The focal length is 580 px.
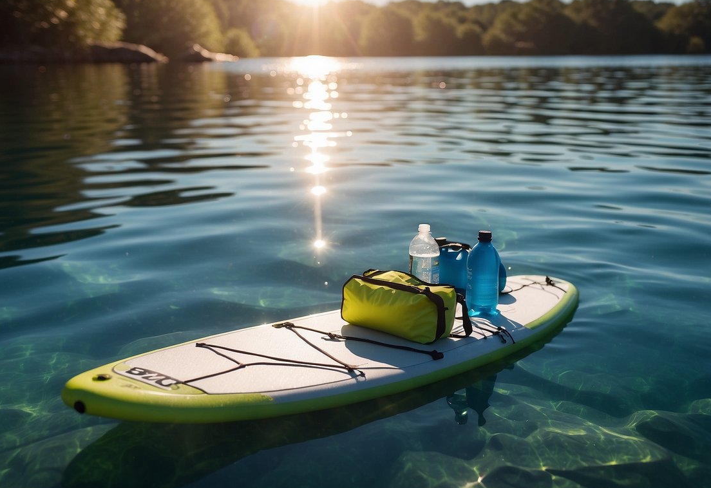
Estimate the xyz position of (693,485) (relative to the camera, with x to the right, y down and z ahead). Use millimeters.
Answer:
(1822, 1301, 3167)

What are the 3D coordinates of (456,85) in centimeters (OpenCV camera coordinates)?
(605, -954, 3488)

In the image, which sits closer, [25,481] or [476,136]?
[25,481]

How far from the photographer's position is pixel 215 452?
3.38 metres

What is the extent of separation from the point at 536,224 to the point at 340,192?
3.34 m

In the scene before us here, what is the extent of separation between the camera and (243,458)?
3.34 meters

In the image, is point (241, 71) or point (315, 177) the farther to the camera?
point (241, 71)

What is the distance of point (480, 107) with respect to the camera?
2235 cm

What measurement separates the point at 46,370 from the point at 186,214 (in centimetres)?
438

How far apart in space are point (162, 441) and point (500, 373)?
240cm

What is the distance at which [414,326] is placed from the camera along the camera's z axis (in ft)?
13.5

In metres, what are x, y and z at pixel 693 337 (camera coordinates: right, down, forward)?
(2.85, 0.79, 4.94)

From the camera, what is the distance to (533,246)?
713 centimetres

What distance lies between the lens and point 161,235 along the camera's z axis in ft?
24.5

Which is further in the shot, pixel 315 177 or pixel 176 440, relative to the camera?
pixel 315 177

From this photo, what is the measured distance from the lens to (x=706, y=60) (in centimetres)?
6862

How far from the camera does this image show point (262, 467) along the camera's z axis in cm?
325

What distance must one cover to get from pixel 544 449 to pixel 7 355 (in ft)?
13.0

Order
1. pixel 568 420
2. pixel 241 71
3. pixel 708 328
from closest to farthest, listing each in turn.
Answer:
pixel 568 420, pixel 708 328, pixel 241 71

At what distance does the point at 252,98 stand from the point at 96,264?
2236 centimetres

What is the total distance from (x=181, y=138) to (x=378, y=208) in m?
8.56

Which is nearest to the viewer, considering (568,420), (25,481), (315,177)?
(25,481)

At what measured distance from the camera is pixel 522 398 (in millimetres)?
3992
